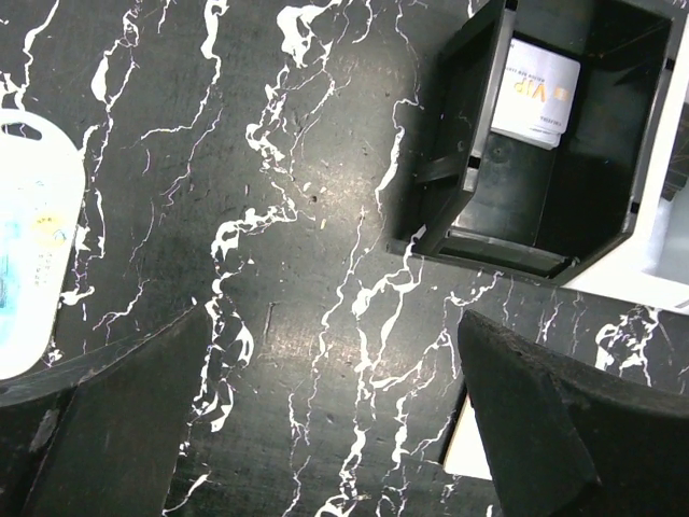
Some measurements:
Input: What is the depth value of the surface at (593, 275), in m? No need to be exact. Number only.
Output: 0.29
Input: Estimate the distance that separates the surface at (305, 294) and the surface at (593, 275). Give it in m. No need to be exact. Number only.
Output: 0.20
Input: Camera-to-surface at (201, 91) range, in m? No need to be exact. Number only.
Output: 0.28
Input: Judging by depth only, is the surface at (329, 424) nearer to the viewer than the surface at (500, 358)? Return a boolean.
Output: false
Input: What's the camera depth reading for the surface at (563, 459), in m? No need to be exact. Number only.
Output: 0.08
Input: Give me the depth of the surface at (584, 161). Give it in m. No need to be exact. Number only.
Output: 0.30
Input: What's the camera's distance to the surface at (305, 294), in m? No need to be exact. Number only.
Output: 0.30
